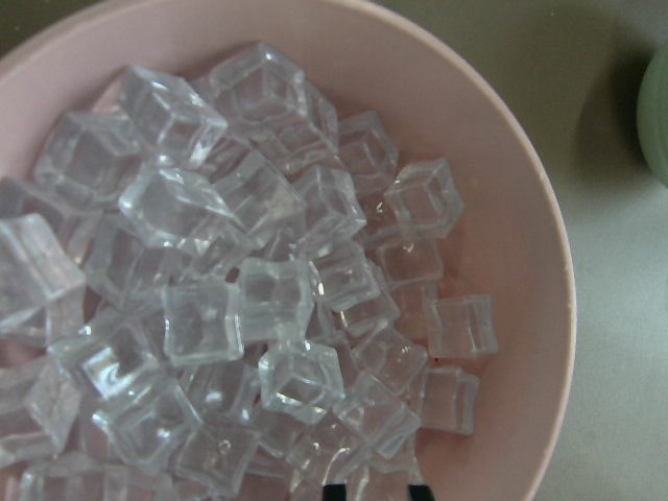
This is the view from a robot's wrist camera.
1. When you look at this photo, can you tell me which of the two, the surface at <97, 368> or the surface at <443, 227>, is positioned farther away from the camera that took it?
the surface at <443, 227>
2. I want to know how far the surface at <281, 409> is from the camera. I need it in cm.
17.3 centimetres
3. How far is the surface at <273, 385> from me, looking through this camera? I need it in cm.
17.0 centimetres
4. Compare the depth of the surface at <233, 400> and the surface at <471, 339>; which is closer to the camera?
the surface at <233, 400>
5. Range to the surface at <166, 343>? I need it in cm.
15.6 centimetres
